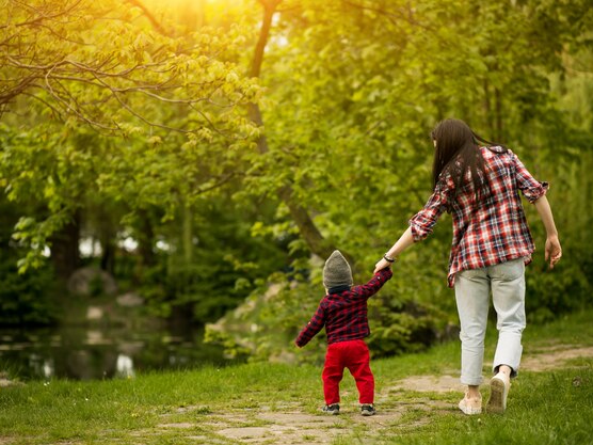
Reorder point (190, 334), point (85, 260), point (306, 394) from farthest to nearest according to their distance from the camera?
point (85, 260) → point (190, 334) → point (306, 394)

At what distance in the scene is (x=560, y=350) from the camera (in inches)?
366

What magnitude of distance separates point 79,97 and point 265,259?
86.7 feet

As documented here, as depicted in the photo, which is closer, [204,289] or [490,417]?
[490,417]

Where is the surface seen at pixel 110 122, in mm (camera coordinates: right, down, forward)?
(-1873, -1009, 7592)

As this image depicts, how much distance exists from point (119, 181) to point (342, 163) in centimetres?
334

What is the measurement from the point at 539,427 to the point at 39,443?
282cm

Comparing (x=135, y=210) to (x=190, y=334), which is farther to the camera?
(x=190, y=334)

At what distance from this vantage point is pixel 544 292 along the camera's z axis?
45.9 feet

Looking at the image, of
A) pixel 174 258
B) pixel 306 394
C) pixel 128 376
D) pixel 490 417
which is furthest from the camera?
pixel 174 258

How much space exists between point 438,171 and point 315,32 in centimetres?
807

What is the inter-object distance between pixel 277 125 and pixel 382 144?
1707mm

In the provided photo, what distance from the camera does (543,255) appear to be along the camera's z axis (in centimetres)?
1383

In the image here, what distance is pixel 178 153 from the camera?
11589mm

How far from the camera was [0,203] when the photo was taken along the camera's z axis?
97.8 feet

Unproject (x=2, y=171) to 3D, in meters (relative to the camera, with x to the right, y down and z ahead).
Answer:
(-4.09, -0.71, 10.50)

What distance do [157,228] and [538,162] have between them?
2256 centimetres

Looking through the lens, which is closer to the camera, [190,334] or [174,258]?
[190,334]

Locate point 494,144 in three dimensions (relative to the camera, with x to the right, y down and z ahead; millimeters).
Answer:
(1341, -528, 5131)

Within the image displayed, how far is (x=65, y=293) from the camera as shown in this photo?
3433 centimetres

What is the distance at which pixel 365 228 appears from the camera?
11867 millimetres

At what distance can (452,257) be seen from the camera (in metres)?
5.17

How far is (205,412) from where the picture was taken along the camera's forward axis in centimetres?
548
